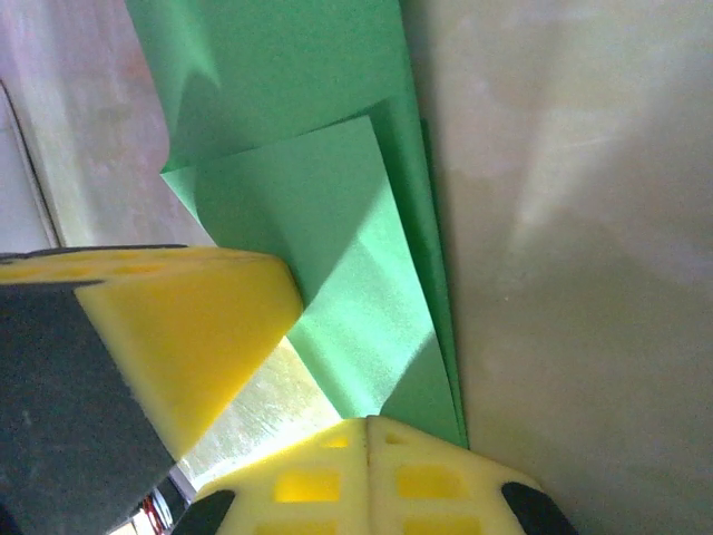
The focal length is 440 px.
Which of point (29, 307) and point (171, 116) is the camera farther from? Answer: point (171, 116)
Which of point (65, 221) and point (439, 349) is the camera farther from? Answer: point (65, 221)
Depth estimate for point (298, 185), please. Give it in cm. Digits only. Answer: 8.4
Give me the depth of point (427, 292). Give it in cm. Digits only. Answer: 7.0
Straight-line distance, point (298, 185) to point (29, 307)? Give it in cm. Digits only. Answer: 4.9
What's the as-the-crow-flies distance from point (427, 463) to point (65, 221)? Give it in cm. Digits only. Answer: 36.0
